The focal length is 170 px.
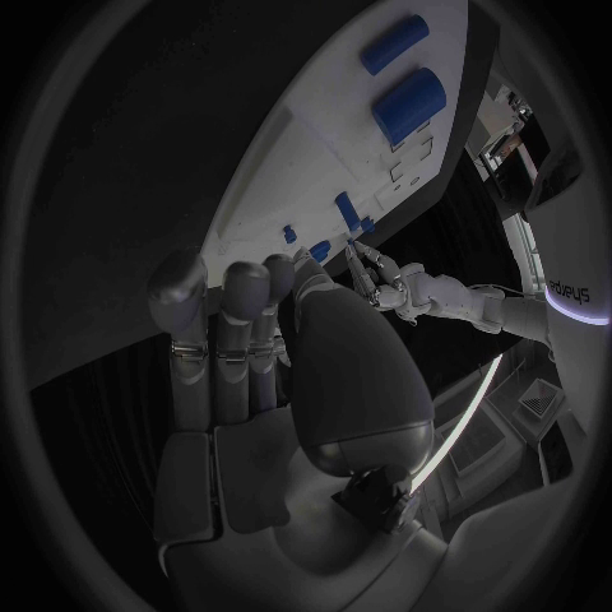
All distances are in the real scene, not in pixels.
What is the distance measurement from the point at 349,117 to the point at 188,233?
15.8cm

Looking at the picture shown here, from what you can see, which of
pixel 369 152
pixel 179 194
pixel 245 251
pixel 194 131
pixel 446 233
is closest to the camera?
pixel 194 131

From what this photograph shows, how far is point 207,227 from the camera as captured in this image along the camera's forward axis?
0.454 ft

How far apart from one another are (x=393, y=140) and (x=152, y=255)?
0.718 feet

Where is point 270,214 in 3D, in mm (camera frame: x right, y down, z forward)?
(-27, -66, 147)

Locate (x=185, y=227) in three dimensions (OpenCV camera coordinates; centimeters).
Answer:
(-9.9, -5.3, 12.2)

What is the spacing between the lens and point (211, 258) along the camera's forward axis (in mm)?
171

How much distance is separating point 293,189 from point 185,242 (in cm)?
10.7

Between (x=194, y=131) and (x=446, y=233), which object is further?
(x=446, y=233)

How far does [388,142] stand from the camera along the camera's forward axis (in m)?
0.14

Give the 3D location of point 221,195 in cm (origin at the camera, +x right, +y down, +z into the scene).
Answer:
(-6.4, -7.1, 12.0)

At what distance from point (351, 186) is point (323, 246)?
0.486 ft

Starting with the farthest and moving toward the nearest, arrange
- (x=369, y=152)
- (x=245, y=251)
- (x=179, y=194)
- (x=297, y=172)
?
(x=245, y=251) > (x=369, y=152) > (x=297, y=172) > (x=179, y=194)

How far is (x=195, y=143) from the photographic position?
7.4 centimetres

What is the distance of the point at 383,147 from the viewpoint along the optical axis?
150 mm

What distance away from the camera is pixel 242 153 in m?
0.10

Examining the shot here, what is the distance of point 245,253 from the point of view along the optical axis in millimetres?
205

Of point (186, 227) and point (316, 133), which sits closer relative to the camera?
point (316, 133)

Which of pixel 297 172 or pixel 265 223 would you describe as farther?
pixel 265 223

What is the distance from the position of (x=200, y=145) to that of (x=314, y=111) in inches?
3.00

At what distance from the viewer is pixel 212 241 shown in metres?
0.15

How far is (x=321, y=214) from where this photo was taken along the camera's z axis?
200 mm

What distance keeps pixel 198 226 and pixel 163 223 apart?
0.03 meters
